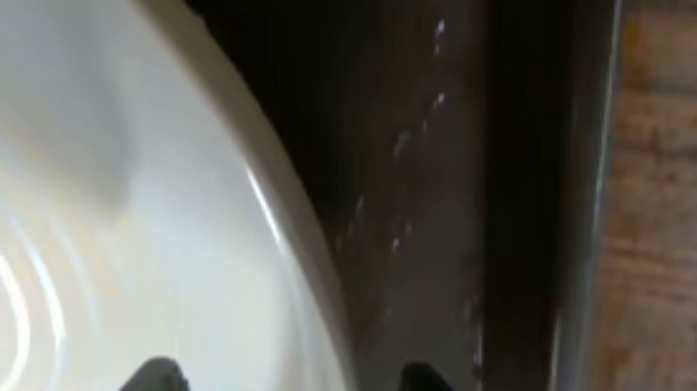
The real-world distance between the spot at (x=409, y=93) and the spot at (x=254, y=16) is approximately 0.9 inches.
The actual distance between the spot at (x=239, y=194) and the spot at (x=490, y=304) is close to 1.6 inches.
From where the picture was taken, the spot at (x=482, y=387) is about 5.4 inches away.
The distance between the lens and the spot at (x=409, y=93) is 4.1 inches.
